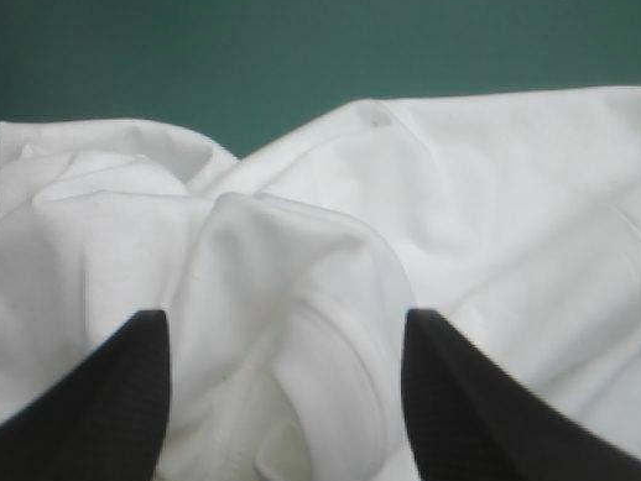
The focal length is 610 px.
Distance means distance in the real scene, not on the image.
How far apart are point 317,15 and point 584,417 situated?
0.216 metres

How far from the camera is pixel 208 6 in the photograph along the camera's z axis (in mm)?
287

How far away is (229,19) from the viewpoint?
0.943ft

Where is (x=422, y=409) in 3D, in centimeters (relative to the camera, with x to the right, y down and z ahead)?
(1.7, 2.9, 10.9)

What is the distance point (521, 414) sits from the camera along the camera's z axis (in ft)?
0.275

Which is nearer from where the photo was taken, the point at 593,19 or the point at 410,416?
the point at 410,416

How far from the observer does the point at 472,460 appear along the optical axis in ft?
0.285

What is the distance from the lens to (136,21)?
276mm

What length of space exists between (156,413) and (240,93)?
198mm

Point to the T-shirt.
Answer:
(303, 298)

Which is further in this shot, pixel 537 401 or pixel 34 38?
pixel 34 38

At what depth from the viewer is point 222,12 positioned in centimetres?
28.7

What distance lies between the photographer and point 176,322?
6.69 inches

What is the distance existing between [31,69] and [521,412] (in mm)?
253

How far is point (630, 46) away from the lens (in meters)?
0.336

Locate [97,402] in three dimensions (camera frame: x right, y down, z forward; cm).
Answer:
(-3.0, 2.2, 8.3)

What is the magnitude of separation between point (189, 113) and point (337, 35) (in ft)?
0.279

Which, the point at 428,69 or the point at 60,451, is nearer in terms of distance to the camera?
the point at 60,451
